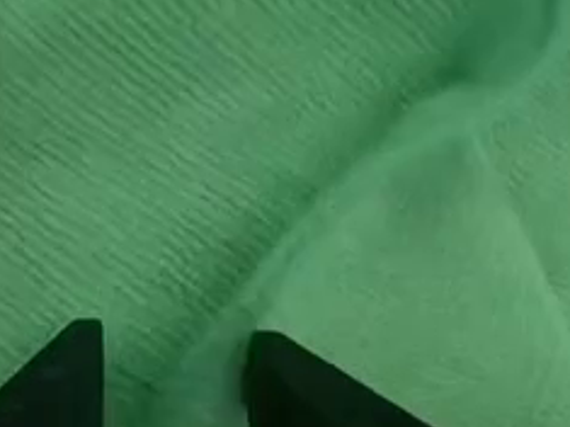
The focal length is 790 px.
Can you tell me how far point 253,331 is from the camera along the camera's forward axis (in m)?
0.11

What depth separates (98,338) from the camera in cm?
9.8

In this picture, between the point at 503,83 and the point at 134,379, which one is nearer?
the point at 134,379

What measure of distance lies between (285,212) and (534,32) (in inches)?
2.23

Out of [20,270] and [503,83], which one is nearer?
[20,270]

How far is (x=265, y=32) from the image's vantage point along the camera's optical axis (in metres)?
0.13

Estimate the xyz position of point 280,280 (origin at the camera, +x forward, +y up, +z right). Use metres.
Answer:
(0.120, -0.010, -0.001)

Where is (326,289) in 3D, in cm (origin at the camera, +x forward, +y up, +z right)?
(12.3, -1.2, 0.6)

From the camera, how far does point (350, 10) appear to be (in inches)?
5.34

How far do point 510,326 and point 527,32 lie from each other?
5.0cm

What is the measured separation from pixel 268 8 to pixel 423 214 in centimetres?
4.1

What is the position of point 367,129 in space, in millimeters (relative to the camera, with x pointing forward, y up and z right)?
(134, 14, 12)

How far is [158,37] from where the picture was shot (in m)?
0.12

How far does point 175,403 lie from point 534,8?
0.09 metres

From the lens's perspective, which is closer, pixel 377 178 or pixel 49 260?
pixel 49 260

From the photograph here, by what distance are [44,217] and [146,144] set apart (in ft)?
0.06

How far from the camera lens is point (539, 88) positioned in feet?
0.48

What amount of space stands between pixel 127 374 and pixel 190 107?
42mm

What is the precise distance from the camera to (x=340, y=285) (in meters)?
0.12

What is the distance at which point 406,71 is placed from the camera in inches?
5.48

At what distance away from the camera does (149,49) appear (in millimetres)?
119
